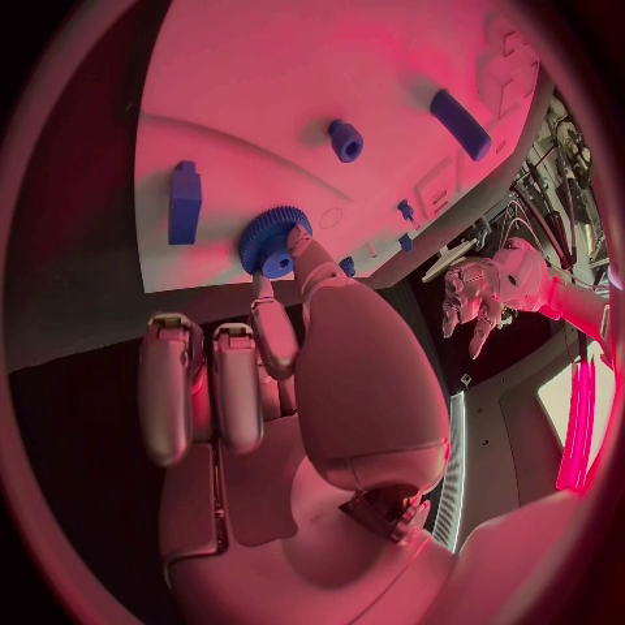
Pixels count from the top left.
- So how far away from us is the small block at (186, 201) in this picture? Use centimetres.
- roughly 5.1 cm
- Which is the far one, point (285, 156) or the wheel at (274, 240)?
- the wheel at (274, 240)
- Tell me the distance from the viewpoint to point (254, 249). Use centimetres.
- roughly 11.5 cm
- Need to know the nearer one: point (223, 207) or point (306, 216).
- point (223, 207)
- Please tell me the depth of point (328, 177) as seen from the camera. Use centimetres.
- roughly 9.1 cm
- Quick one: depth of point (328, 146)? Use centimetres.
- roughly 7.2 cm
